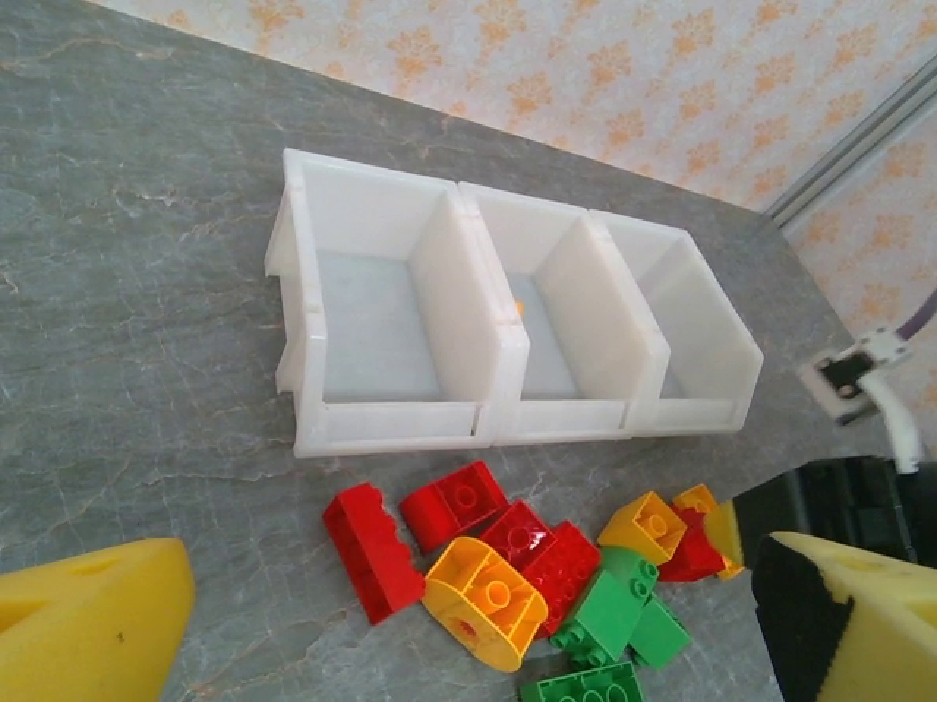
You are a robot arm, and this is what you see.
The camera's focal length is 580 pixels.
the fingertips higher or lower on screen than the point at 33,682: higher
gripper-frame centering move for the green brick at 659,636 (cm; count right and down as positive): 11, 22
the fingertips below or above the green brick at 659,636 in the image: above
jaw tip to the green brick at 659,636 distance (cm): 29
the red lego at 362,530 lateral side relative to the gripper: left
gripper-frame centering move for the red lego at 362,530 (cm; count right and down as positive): -5, 13
